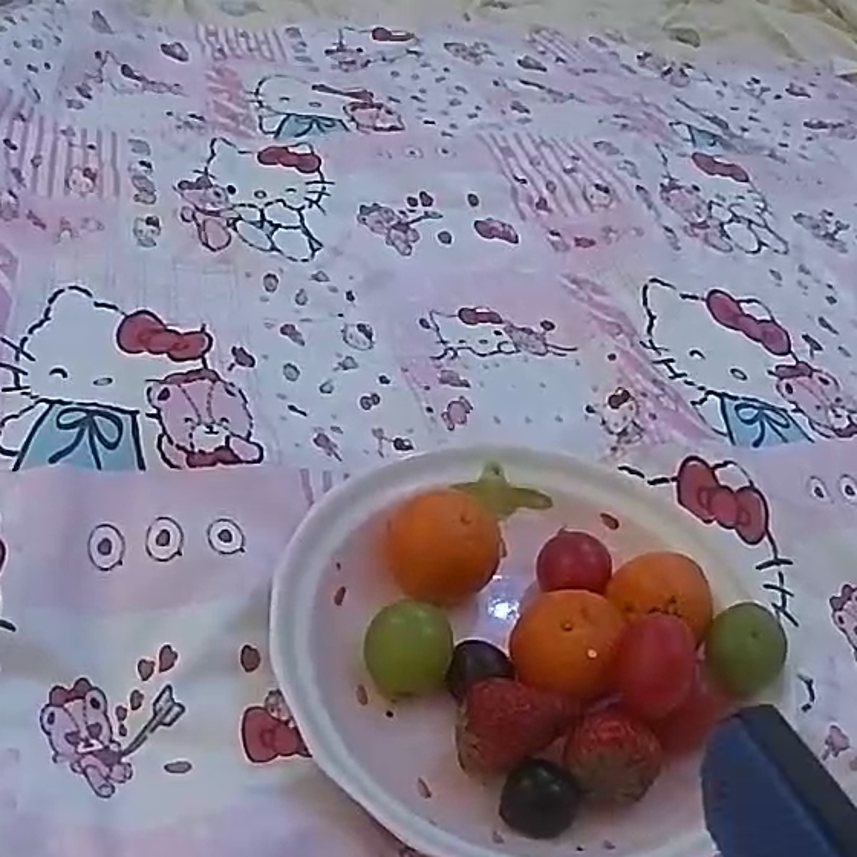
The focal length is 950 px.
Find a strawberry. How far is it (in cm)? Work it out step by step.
Position in the image: (502, 723)
Edge pixels: (492, 778), (527, 684)
Span in the image = sqrt((527 - 492)^2 + (778 - 684)^2) = 100 px
Real span: about 3.3 cm
Distance = focal length * real span / span in the image = 950 * 3.3 / 100 = 31.4 cm
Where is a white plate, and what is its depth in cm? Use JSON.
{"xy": [383, 750], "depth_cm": 30.3}
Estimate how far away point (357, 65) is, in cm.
76.2
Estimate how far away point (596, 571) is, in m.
0.346
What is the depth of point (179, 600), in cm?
33.2
